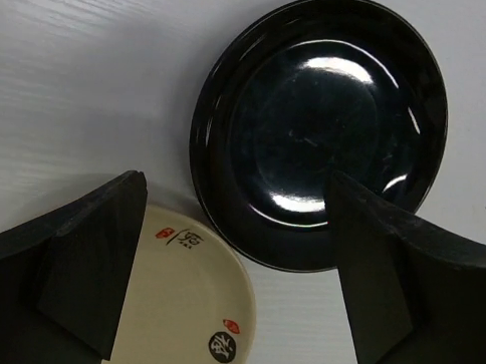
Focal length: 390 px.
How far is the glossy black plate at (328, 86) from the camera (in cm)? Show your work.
Real size ≈ 14.4 cm
Edge pixels: (203, 206), (430, 52)
Size in the image = √((430 - 203)² + (206 - 52)²) = 274 px
Depth = focal length · real size / size in the image = 390 · 14.4 / 274 = 20.5 cm
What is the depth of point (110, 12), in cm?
17.5
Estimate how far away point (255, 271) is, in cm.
22.7
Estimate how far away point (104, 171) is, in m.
0.189
